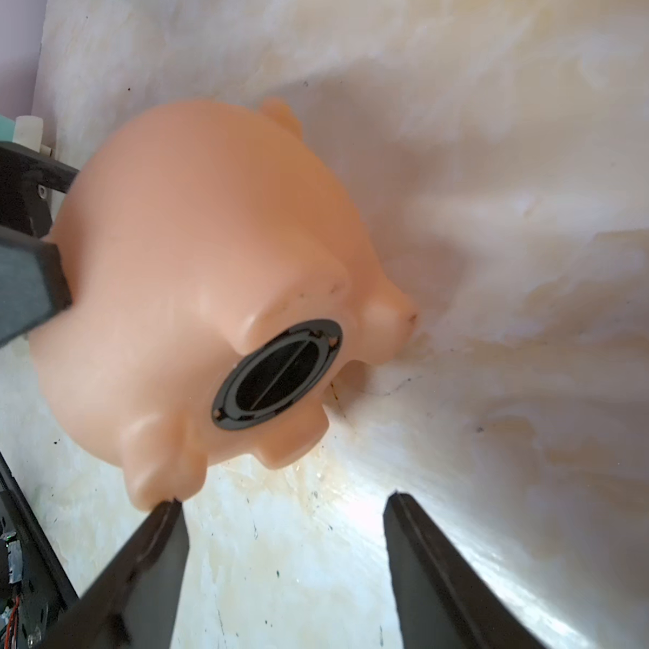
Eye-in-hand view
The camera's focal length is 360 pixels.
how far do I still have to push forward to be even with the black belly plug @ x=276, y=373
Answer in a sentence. The remaining forward travel before the fingers are even with the black belly plug @ x=276, y=373 is 2.2 centimetres.
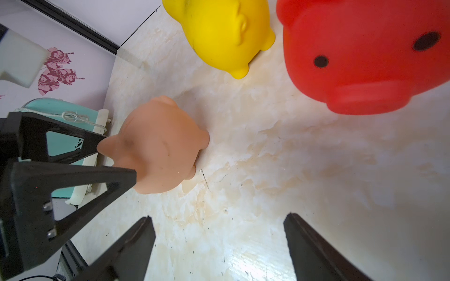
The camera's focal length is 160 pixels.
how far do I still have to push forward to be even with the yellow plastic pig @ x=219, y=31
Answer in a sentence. The remaining forward travel before the fingers are even with the yellow plastic pig @ x=219, y=31 is 12.9 centimetres.
